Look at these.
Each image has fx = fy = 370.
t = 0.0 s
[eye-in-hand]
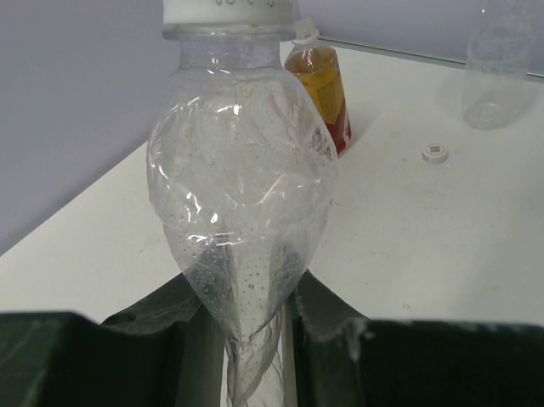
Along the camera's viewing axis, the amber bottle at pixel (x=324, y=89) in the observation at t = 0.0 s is 43.9cm out.
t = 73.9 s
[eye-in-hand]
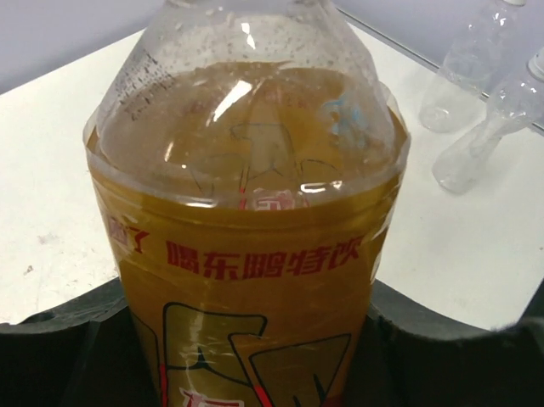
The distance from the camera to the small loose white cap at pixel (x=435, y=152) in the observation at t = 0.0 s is 47.9cm.
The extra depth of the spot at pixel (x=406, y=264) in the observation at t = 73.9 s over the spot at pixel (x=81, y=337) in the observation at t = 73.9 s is 37.2cm.
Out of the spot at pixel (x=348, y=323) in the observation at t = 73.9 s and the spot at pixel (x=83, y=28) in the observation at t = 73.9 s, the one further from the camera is the spot at pixel (x=83, y=28) in the observation at t = 73.9 s.
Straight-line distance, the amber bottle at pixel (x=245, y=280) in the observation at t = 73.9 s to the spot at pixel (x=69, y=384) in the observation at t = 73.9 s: 3.4cm.
